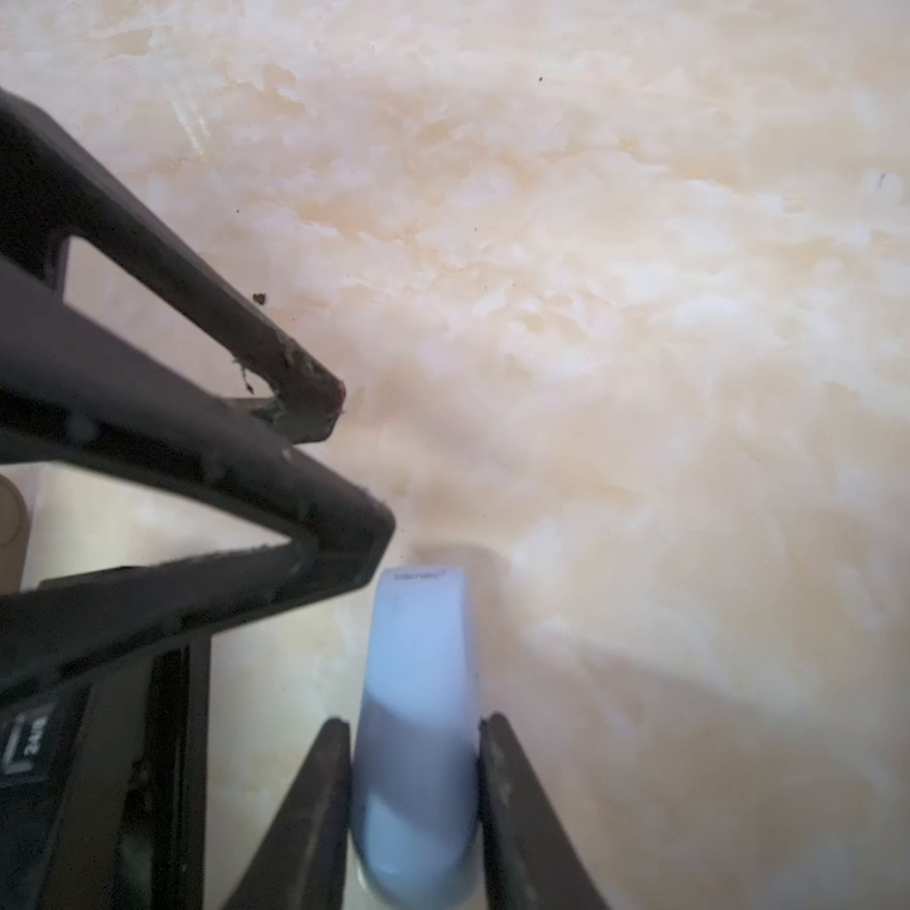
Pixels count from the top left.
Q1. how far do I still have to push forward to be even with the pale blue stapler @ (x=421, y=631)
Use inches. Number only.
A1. 0.7

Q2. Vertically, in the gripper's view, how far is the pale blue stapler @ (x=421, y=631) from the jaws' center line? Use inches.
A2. 0.3 up

